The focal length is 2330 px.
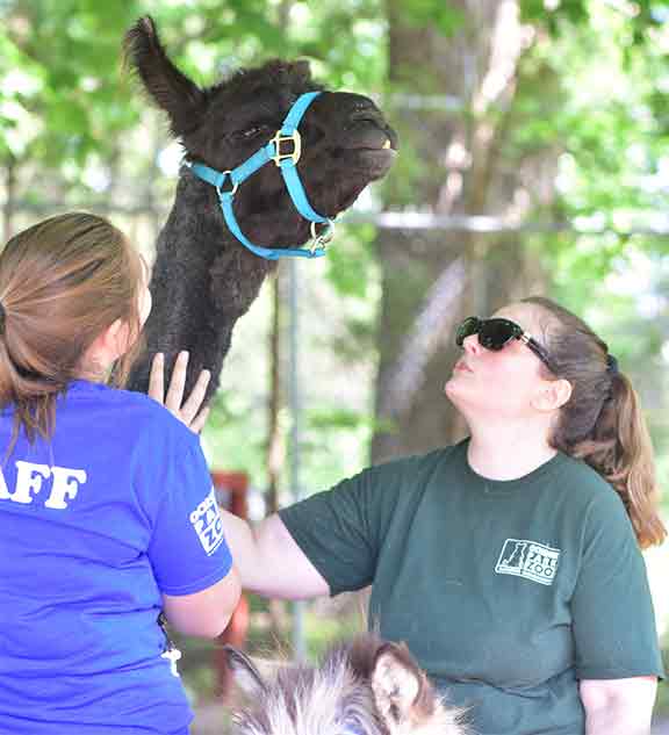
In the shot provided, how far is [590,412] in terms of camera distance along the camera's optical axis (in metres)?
5.51

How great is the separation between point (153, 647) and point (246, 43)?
9919 mm

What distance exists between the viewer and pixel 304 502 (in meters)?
5.72

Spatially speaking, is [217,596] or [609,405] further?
[609,405]

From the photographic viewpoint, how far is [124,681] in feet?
12.2

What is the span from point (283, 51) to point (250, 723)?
6.25 metres

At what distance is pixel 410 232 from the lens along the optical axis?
43.2 ft

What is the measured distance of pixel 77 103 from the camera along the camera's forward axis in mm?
10961

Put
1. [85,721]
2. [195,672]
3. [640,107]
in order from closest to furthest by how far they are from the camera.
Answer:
[85,721]
[195,672]
[640,107]

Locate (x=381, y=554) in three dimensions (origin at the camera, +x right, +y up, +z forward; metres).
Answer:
(0.11, -0.43, 5.35)

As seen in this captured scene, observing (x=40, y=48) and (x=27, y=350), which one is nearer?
(x=27, y=350)

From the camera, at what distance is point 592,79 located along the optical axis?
20.2 m

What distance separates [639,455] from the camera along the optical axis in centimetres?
542

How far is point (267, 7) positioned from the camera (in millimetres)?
11344

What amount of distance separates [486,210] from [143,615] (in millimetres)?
9539

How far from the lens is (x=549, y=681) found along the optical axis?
4.94 m

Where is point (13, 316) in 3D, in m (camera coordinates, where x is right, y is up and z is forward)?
(-0.52, 0.08, 3.76)

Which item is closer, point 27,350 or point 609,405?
point 27,350

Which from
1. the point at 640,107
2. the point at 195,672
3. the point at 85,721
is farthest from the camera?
the point at 640,107

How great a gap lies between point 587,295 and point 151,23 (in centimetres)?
1510

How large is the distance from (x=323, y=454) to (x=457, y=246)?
285 centimetres

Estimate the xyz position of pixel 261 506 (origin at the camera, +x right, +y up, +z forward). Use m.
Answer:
(-0.41, -0.78, 13.01)

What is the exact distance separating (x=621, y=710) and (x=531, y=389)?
91cm
